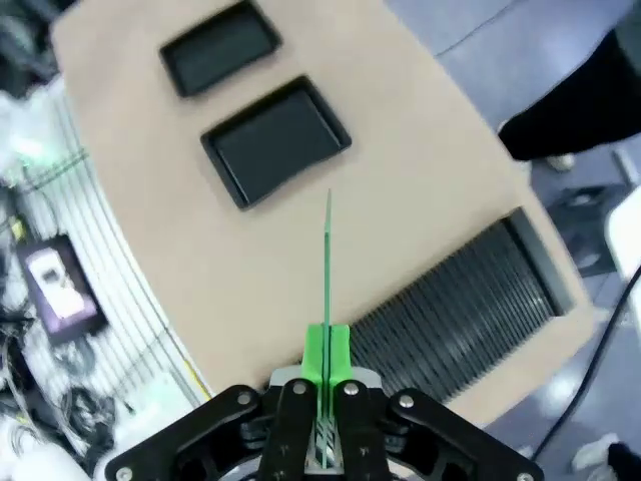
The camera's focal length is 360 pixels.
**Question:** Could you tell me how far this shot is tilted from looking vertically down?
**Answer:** Approx. 5 deg.

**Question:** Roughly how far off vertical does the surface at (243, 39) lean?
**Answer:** Approx. 90 deg.

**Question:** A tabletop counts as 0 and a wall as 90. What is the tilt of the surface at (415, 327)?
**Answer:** Approx. 1 deg.

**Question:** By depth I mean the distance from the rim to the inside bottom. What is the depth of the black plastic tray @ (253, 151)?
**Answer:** Approx. 2.8 centimeters.

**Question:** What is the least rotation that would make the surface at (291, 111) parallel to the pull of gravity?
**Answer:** Approx. 88 deg.

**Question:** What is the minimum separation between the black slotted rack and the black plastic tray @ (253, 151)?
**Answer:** Approx. 21.2 centimeters.

